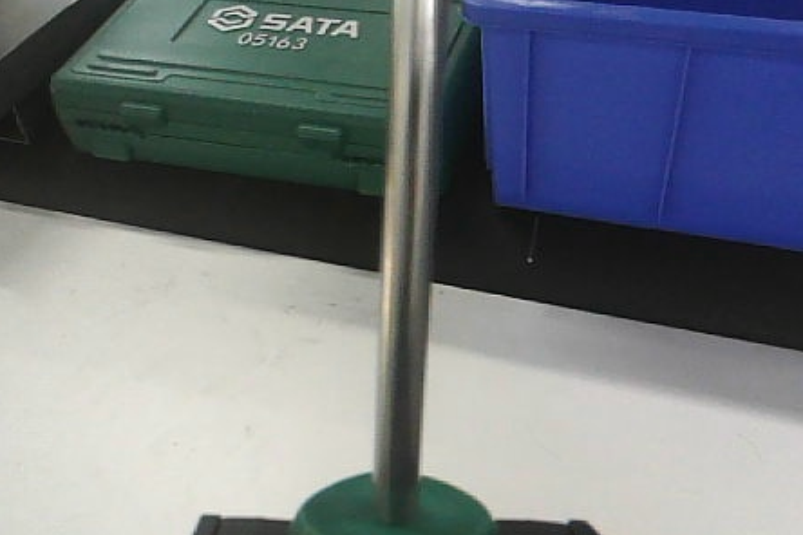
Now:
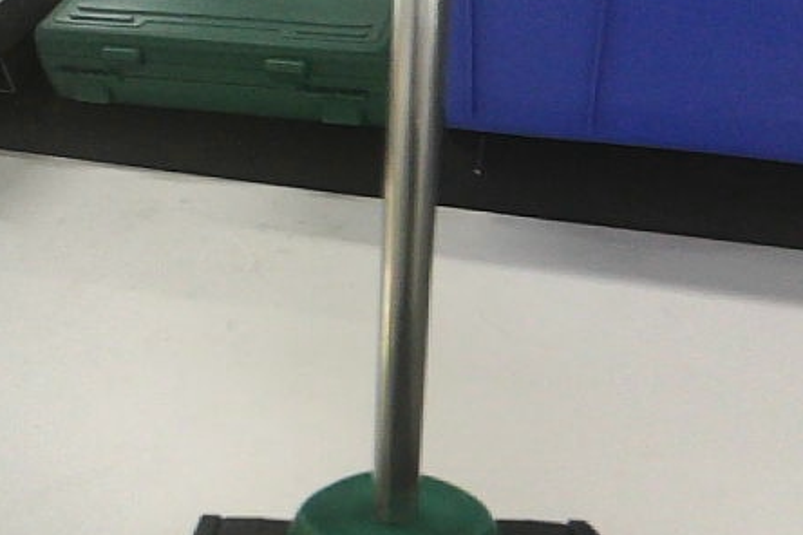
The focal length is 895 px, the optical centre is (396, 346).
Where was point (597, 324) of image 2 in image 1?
[662, 449]
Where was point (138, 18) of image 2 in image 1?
[161, 72]
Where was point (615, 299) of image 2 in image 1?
[683, 417]
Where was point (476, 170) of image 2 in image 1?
[528, 258]
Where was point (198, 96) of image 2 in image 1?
[224, 158]
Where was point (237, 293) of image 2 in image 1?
[257, 389]
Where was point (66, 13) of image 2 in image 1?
[84, 62]
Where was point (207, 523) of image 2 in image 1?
on the gripper
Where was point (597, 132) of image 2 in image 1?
[666, 219]
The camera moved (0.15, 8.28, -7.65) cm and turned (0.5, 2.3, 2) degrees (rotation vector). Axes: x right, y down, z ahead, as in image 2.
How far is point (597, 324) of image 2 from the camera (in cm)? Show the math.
In image 1: (662, 449)
Lens distortion: small
Corrected for the turn = (662, 449) rotated by (-0.5, -2.3, -2) degrees = (627, 447)
Shift in y = 447 - 324 = 123 px
Pixels from centre = 447 - 346 = 101 px
Depth = (focal length * move down - pixels from centre * move ahead) / shift = (895 * 8.28 - 101 * (-7.65)) / 123 = (7410.6 - (-772.65)) / 123 = 8183.25 / 123 = 66.5 cm
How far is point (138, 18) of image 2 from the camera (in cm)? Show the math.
In image 1: (161, 72)
Lens distortion: small
Corrected for the turn = (161, 72) rotated by (-0.5, -2.3, -2) degrees = (113, 86)
Shift in y = 86 - 18 = 68 px
Pixels from centre = 86 - 346 = -260 px
Depth = (focal length * move down - pixels from centre * move ahead) / shift = (895 * 8.28 - (-260) * (-7.65)) / 68 = (7410.6 - 1989) / 68 = 5421.6 / 68 = 79.7 cm
